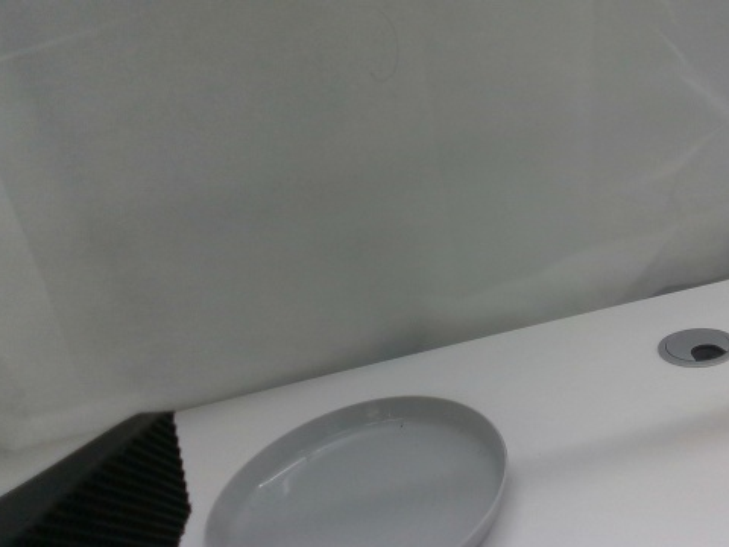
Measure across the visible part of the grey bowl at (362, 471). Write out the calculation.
True size ≈ 18.1 cm
Edges: (239, 471), (504, 471)
Size in pixels = 504 - 239 = 265 px
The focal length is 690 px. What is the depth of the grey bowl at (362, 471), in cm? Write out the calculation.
Depth = focal length * true size / size in pixels = 690 * 18.1 / 265 = 47.1 cm
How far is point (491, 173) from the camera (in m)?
0.59
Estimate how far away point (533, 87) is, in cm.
57.5
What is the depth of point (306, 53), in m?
0.54
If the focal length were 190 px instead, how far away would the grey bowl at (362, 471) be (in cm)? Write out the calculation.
Depth = focal length * true size / size in pixels = 190 * 18.1 / 265 = 13.0 cm
